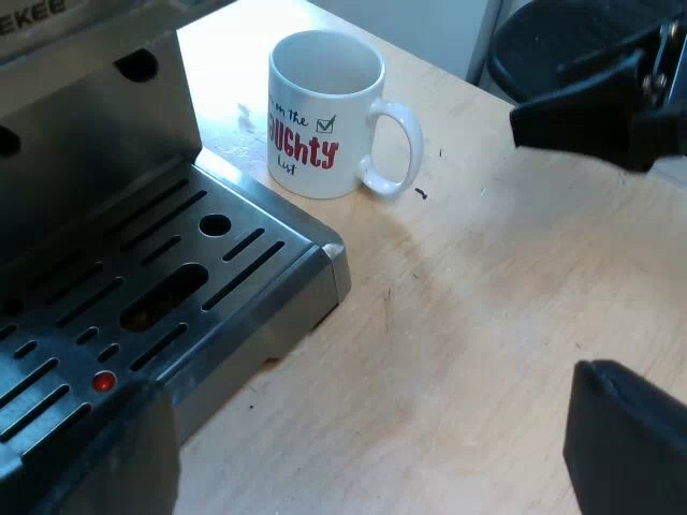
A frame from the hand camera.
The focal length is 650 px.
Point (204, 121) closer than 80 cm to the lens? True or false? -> true
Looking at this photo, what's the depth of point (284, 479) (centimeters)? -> 35.4
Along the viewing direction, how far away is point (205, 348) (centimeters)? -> 33.5
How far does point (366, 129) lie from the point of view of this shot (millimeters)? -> 456
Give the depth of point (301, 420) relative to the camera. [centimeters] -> 37.7
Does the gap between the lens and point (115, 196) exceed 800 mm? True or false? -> false
